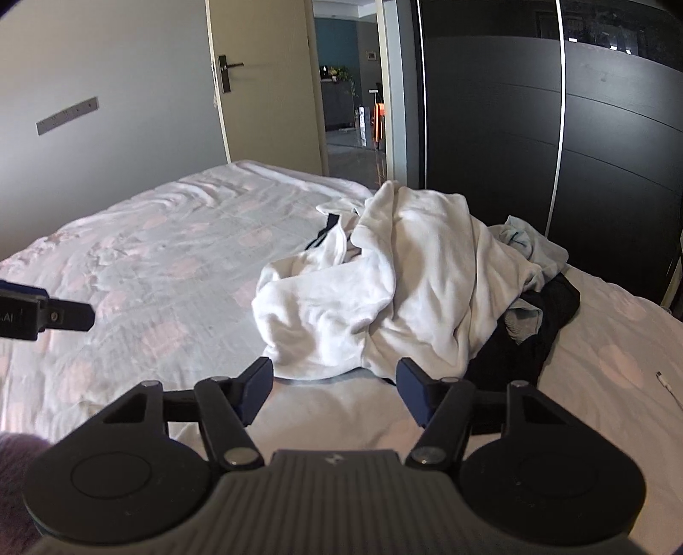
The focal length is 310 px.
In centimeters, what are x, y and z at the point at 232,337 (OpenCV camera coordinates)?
(-12.9, 6.1, 37.9)

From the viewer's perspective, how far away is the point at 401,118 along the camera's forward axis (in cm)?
158.4

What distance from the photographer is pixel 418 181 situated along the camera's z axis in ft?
5.90

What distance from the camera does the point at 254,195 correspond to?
2.721 ft

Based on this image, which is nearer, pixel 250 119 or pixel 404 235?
pixel 404 235

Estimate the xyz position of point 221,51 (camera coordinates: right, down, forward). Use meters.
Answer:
(-0.700, -1.444, 1.460)

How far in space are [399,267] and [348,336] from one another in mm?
107

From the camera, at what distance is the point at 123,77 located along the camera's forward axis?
1.30 metres

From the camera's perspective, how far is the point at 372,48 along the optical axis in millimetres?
4619

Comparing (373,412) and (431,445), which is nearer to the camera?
(431,445)

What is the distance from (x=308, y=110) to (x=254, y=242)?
1944mm

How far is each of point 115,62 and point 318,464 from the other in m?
2.27

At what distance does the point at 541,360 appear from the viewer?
0.28 metres

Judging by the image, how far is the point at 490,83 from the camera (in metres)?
1.13

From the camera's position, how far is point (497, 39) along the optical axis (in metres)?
0.97

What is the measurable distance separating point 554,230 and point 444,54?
1028 millimetres

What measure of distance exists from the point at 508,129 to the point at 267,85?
1.51 m

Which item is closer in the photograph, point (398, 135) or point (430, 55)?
point (430, 55)

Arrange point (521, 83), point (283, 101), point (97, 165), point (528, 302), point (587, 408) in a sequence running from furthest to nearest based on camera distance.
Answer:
point (283, 101) → point (97, 165) → point (521, 83) → point (528, 302) → point (587, 408)

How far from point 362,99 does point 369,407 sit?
564.7cm

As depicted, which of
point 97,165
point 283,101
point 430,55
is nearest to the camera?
point 430,55

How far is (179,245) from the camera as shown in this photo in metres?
0.61

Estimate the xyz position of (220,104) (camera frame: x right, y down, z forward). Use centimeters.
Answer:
(-71.4, -112.7, 164.4)
